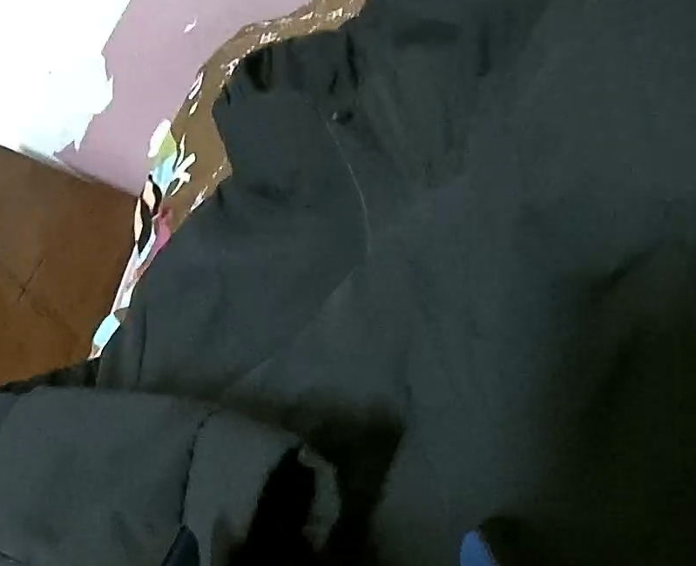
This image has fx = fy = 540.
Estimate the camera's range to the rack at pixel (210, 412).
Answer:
Rack not visible.
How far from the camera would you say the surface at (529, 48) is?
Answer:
223 millimetres.
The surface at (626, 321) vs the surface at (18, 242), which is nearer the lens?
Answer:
The surface at (626, 321).
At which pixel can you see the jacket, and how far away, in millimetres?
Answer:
(687, 185), 130 millimetres
